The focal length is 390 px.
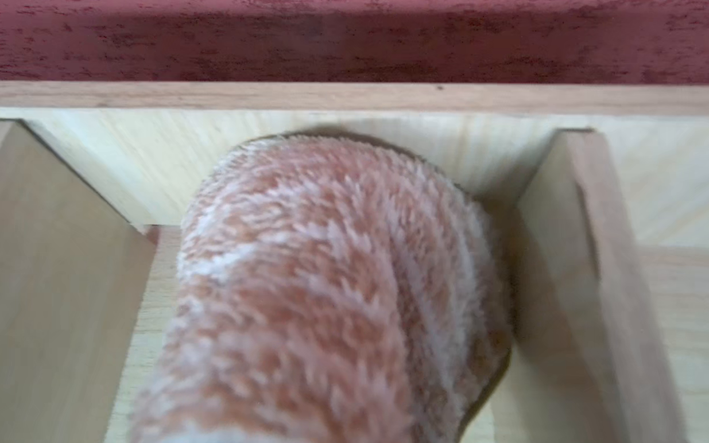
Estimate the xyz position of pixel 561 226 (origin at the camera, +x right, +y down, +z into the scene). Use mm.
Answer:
(59, 1, 113)

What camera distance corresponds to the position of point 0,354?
0.125 m

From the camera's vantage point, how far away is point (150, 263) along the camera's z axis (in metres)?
0.212

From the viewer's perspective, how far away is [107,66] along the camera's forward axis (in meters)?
0.445

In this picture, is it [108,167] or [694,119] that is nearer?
[694,119]

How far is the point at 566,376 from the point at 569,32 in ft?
1.254

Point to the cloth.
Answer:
(332, 299)

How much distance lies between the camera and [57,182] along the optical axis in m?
0.140

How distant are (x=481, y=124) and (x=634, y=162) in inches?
2.10

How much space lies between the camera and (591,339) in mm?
98

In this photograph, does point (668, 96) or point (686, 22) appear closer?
point (668, 96)

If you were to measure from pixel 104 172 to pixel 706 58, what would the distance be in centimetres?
55.5

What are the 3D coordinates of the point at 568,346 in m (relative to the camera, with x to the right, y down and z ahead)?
(0.057, 0.030, 0.110)

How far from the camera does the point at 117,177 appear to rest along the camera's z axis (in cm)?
15.2

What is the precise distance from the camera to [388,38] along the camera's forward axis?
0.393m

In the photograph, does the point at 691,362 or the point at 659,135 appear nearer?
the point at 659,135

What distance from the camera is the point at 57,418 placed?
0.153 metres
